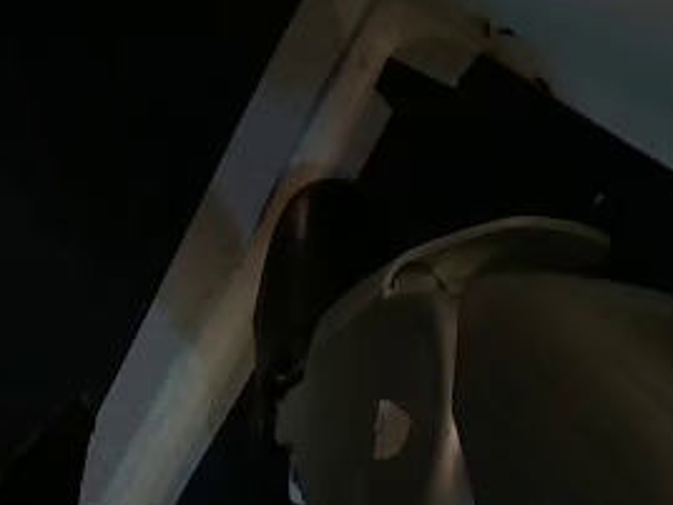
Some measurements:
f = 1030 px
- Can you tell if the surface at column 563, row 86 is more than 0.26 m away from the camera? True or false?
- True
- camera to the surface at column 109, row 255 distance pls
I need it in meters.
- ~0.509 m
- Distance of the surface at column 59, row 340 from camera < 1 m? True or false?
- True
